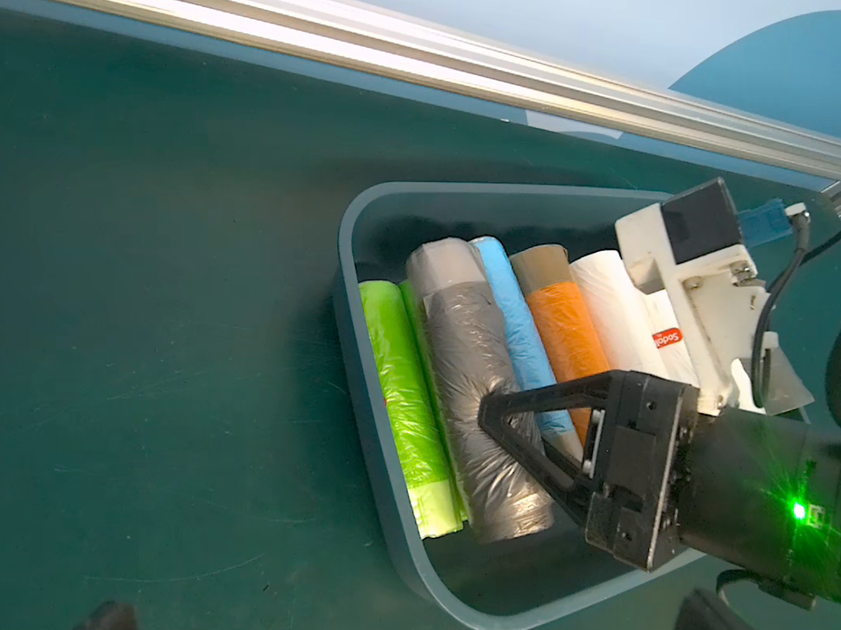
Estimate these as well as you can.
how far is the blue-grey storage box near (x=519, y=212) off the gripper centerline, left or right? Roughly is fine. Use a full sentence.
The side offset from the fingertips to the blue-grey storage box near (x=519, y=212) works out to 0.09m right.
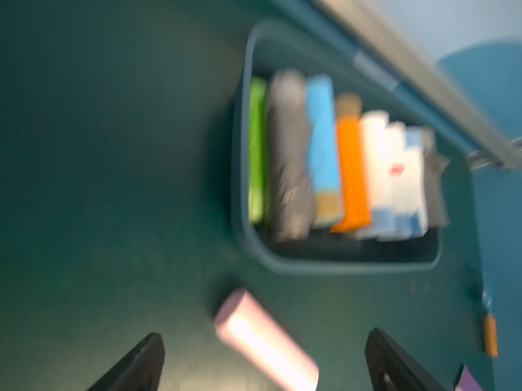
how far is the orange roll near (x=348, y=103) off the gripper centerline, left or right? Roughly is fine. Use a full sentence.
The side offset from the fingertips to the orange roll near (x=348, y=103) works out to 0.10m right.
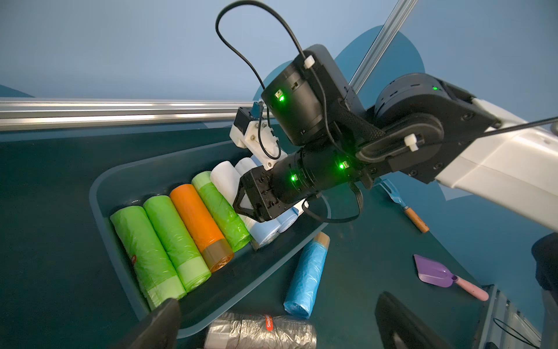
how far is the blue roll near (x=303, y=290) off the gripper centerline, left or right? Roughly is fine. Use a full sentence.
The side offset from the fingertips to the blue roll near (x=303, y=290) works out to 0.05m right.
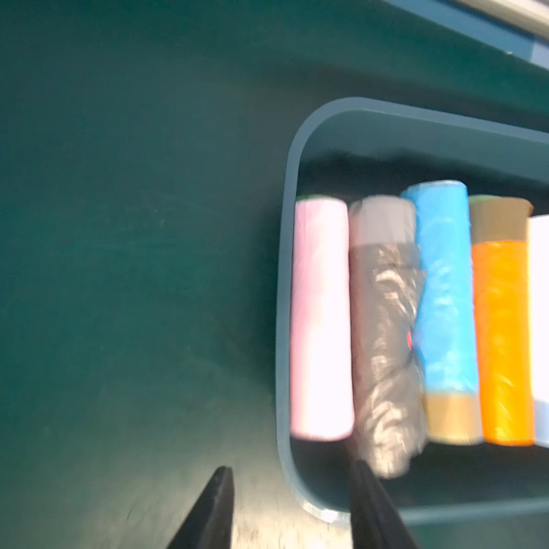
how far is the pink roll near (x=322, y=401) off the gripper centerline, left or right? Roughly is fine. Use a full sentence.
The side offset from the fingertips to the pink roll near (x=322, y=401) works out to 0.02m right.
